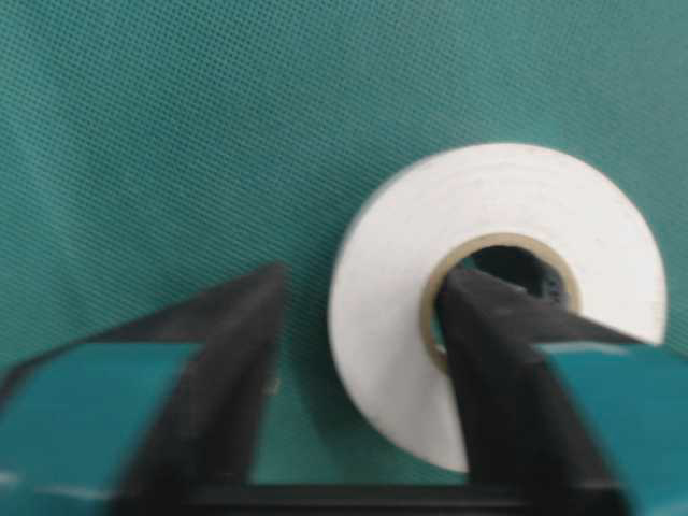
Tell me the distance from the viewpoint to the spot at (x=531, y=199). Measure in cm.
14.0
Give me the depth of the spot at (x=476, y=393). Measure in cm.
12.4
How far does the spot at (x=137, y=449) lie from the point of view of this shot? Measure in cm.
9.1
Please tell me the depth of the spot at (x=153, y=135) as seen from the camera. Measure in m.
0.162
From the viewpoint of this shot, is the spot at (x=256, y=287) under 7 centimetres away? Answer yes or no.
No
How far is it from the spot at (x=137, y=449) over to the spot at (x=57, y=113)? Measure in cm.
9.9
